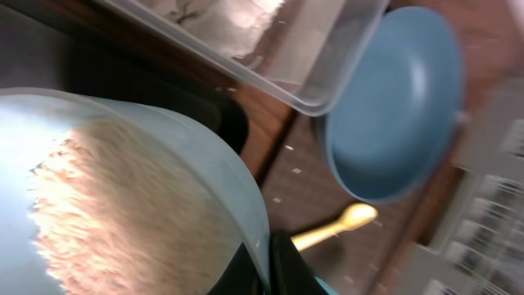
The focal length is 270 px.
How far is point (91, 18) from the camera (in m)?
0.175
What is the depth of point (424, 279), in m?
0.437
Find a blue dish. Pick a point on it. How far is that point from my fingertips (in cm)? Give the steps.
Where the fingertips would meet: pixel (261, 242), depth ~ 9.5 cm
Blue dish: pixel (386, 130), depth ~ 33.9 cm
Ahead = object depth - fingertip depth = 33.9 - 9.5 = 24.4 cm
Right of the fingertips ~ 15.8 cm
Down from the fingertips ~ -5.6 cm
Distance = sqrt(ahead**2 + right**2 + down**2) = sqrt(24.4**2 + 15.8**2 + (-5.6)**2) = 29.6 cm
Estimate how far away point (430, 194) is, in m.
0.445
